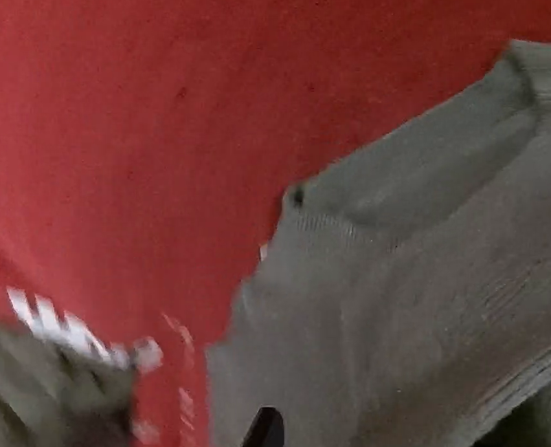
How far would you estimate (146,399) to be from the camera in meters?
0.590

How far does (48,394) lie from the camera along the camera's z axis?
0.619m

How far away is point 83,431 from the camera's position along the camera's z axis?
2.130 feet

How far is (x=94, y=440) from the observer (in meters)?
0.639

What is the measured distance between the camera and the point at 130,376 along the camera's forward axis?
66.0cm

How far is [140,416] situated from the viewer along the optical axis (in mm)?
619

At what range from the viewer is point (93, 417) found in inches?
25.69

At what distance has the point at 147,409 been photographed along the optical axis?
1.914 ft
